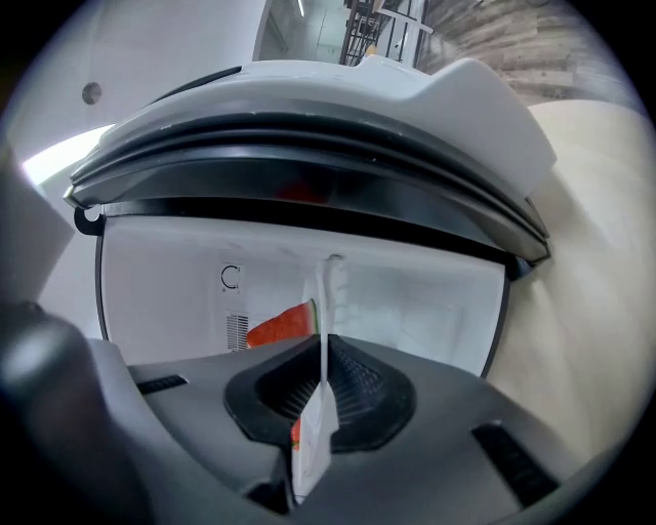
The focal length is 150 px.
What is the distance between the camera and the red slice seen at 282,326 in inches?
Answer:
In camera coordinates, the red slice seen at 282,326 has a depth of 5.2 in.
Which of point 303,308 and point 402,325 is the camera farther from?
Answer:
Of point 303,308 and point 402,325, the camera is farther from point 402,325.
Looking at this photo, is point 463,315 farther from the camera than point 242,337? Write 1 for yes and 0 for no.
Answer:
0
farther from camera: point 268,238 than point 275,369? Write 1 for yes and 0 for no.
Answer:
1
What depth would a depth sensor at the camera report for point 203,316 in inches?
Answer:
The distance between the camera and point 203,316 comes out to 10.1 in.
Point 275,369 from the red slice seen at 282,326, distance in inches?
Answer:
Taking depth into account, point 275,369 and the red slice seen at 282,326 are 2.9 in apart.
